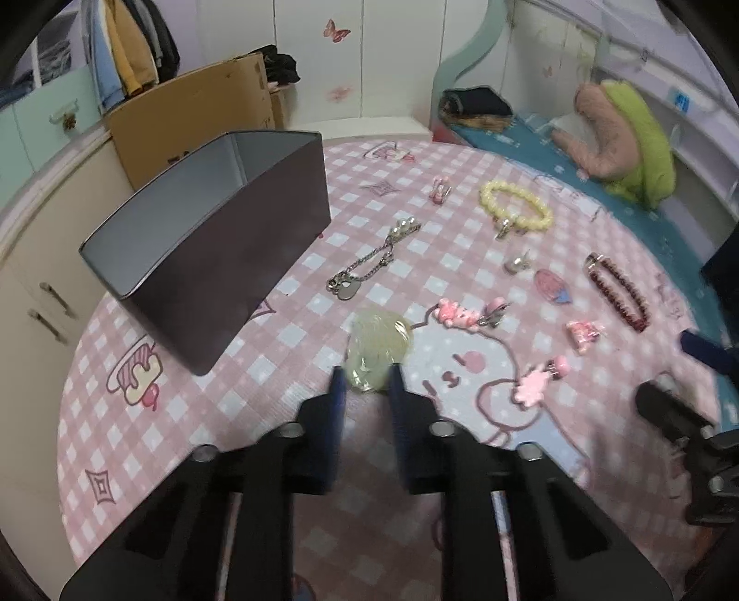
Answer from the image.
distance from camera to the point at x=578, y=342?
Approx. 0.139 m
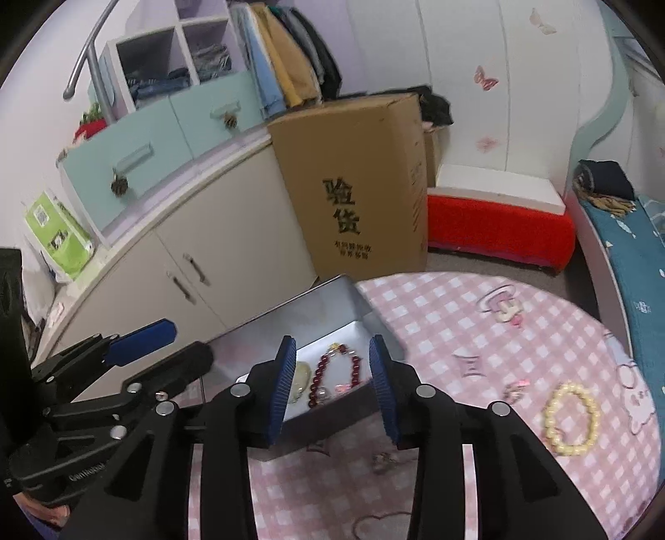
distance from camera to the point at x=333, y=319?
Approx. 0.242 m
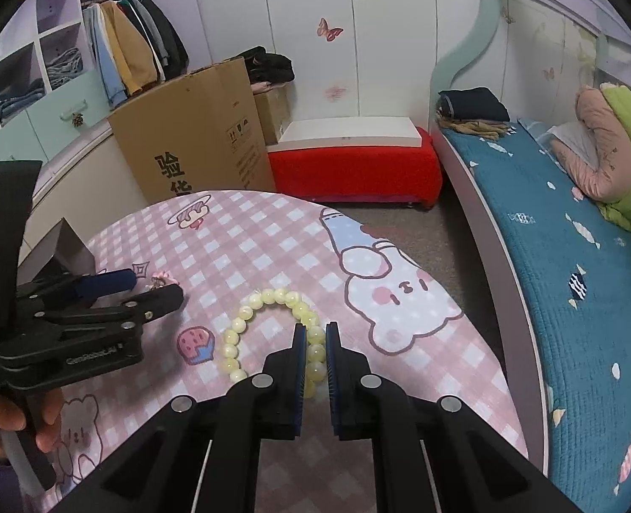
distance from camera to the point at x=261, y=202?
Approx. 0.241 m
